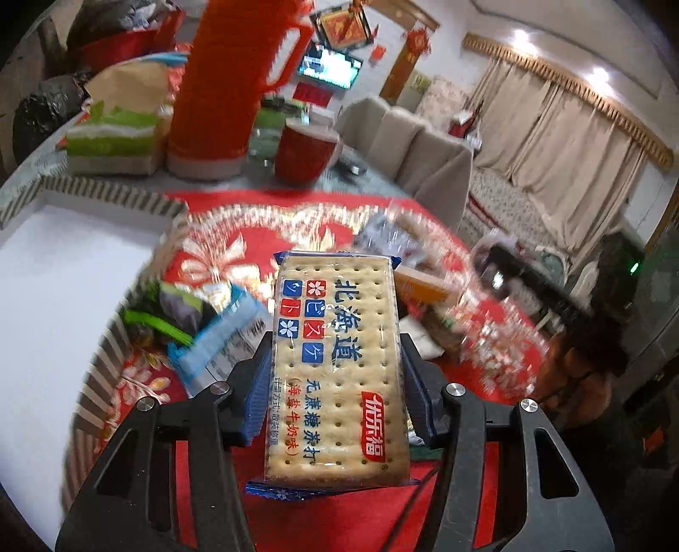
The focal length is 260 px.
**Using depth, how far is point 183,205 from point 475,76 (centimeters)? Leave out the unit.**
478.8

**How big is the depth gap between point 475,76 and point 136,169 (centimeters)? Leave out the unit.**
257.4

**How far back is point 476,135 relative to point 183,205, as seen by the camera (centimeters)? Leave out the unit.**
268.9

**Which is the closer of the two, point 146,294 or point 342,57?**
point 146,294

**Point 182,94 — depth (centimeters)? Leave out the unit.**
22.7

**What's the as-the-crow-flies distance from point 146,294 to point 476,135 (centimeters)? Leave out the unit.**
398.4

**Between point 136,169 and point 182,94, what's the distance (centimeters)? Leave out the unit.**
11.2

